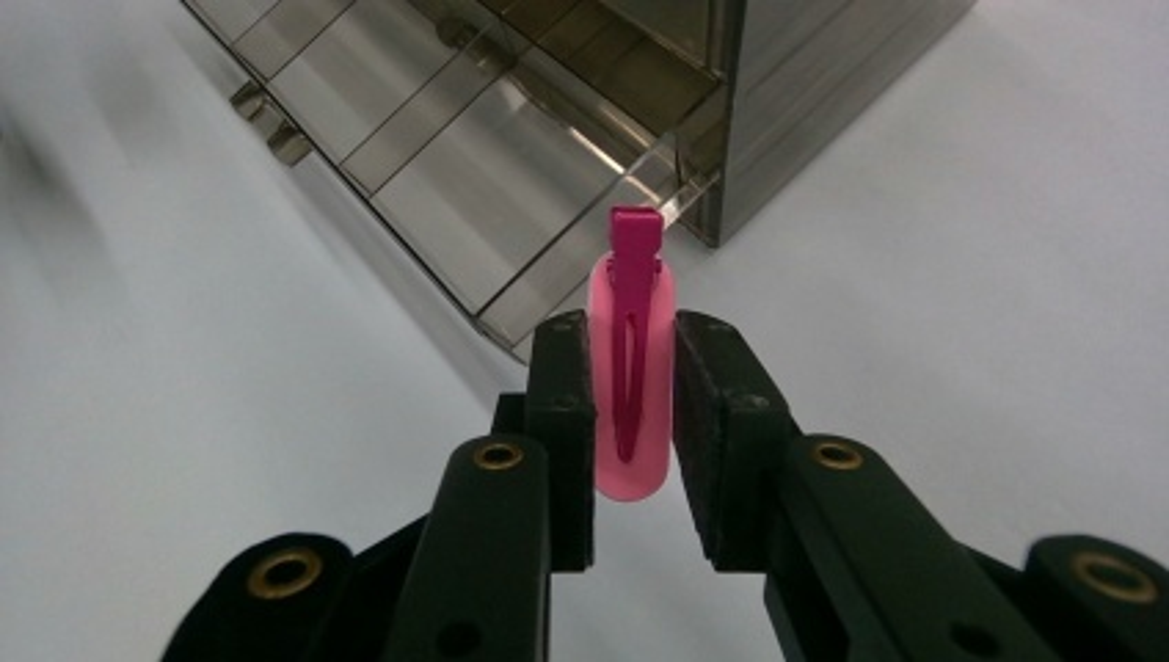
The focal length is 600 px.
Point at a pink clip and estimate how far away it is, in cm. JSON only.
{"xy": [629, 282], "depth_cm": 9.8}
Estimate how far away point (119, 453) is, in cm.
20.6
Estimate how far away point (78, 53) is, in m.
0.285
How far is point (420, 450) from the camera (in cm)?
18.9
